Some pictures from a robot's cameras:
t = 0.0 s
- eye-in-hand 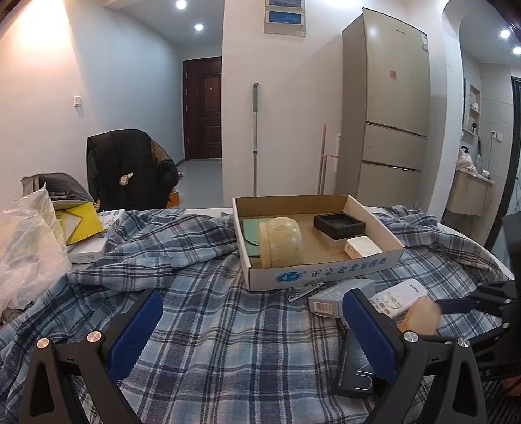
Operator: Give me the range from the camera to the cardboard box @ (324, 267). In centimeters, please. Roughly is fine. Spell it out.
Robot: Twenty-four centimetres
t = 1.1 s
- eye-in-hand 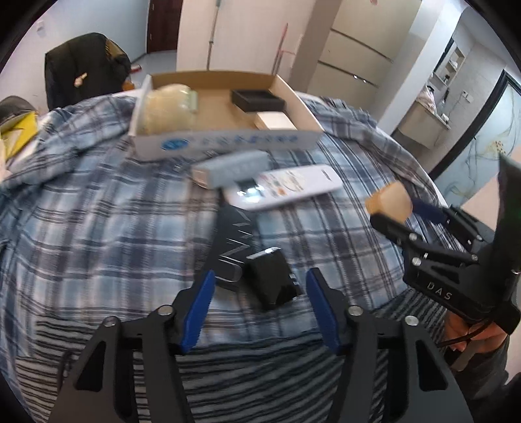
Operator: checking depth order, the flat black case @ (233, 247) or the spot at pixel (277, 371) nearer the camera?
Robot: The spot at pixel (277, 371)
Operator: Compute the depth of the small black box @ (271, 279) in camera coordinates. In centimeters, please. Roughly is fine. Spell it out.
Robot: Fourteen centimetres
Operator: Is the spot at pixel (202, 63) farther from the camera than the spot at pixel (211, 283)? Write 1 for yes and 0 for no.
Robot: 1
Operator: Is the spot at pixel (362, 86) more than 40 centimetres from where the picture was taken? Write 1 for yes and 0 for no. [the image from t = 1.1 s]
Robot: 1
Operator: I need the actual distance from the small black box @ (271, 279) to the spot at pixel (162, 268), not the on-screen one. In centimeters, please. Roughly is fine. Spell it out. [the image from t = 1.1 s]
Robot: Nine centimetres
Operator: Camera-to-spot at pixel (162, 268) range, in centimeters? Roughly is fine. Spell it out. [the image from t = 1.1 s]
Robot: Fifteen centimetres
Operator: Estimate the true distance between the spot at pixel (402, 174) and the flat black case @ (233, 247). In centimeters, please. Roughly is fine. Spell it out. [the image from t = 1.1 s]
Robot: Thirty-three centimetres
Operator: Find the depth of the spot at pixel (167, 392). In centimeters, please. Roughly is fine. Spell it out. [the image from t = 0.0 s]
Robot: Twelve centimetres
